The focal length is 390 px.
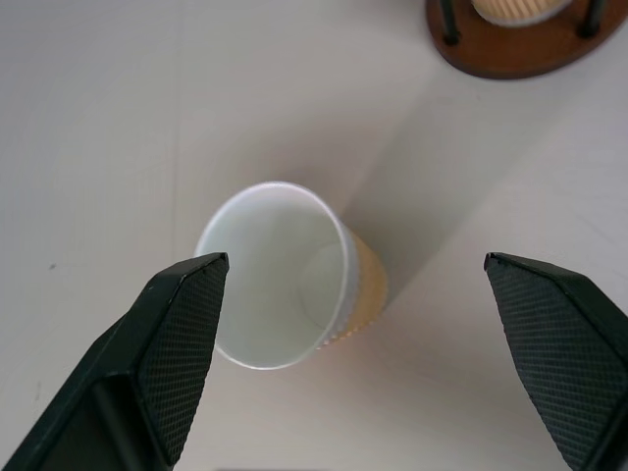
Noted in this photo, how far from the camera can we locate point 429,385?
7.46 inches

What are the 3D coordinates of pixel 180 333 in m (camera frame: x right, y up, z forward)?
(-0.025, -0.018, 0.071)

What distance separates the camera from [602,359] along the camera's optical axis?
0.203ft

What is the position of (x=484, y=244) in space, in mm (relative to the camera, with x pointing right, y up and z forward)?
(85, -4, 194)

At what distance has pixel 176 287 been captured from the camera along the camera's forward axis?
0.237 ft

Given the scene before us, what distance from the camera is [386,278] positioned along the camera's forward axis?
0.212m

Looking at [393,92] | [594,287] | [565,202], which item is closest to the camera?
[594,287]

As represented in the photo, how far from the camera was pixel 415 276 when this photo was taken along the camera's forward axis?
20.6 cm

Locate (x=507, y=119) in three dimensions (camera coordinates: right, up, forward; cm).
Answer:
(10.1, 6.2, 20.0)

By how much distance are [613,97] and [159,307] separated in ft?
0.717

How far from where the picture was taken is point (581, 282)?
0.074 metres

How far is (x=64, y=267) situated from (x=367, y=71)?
11.74 inches

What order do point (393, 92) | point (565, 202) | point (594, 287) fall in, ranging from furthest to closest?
point (393, 92) → point (565, 202) → point (594, 287)

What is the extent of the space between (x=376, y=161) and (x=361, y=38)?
0.083 m

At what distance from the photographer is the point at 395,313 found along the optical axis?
20.7 centimetres

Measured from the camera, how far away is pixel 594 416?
6.4 centimetres

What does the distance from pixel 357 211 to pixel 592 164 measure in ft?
0.385

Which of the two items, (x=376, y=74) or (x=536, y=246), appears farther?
(x=376, y=74)

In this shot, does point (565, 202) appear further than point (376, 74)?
No

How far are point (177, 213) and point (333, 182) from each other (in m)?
0.126

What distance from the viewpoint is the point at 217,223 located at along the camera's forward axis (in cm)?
16.1

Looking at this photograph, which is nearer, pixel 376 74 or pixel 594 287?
pixel 594 287

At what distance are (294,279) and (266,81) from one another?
0.145m
